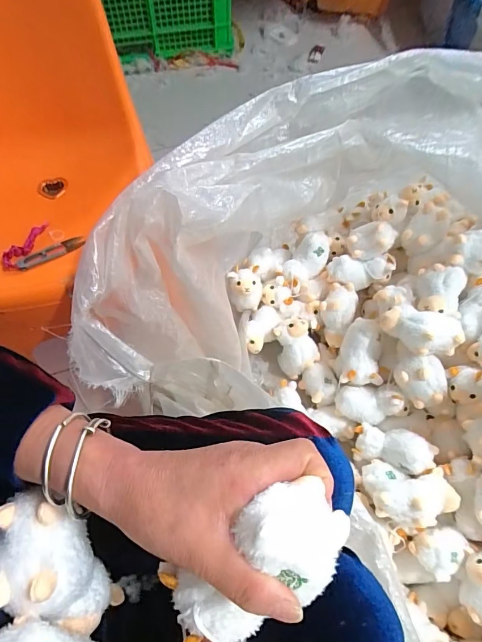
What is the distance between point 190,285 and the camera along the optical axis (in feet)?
1.794

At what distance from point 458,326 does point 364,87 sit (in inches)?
15.04

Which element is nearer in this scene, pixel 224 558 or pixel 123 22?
pixel 224 558

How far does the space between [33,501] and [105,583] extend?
0.097 m

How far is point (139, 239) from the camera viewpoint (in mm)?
500

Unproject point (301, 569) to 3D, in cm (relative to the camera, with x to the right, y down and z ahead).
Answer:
(3.1, 12.7, 18.8)

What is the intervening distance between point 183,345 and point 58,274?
21.1cm

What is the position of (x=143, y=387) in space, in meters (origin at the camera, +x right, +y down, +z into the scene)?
(-0.149, 0.103, 0.570)

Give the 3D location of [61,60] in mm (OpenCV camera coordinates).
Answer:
(-257, -363, 579)

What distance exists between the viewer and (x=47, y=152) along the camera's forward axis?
0.654 metres

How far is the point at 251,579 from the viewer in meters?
0.186

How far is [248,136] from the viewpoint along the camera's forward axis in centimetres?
59.3

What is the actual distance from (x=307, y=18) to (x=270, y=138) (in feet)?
3.480

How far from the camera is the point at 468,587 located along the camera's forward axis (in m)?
0.553

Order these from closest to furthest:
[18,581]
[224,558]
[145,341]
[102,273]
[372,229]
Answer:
[224,558] < [18,581] < [102,273] < [145,341] < [372,229]

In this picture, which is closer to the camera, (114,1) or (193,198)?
(193,198)

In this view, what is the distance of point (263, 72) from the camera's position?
1316 millimetres

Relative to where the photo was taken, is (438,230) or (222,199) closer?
(222,199)

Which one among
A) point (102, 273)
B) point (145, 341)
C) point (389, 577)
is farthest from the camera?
point (145, 341)

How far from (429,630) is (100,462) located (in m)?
0.616

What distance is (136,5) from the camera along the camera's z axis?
1.135 metres

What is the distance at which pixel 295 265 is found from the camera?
0.814 m

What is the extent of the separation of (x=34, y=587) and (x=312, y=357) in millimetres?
621
